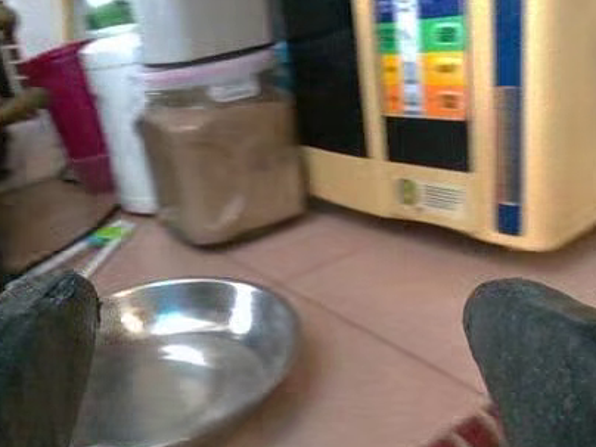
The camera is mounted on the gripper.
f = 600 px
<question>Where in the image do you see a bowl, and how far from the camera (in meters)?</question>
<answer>182,357, 0.34 m</answer>
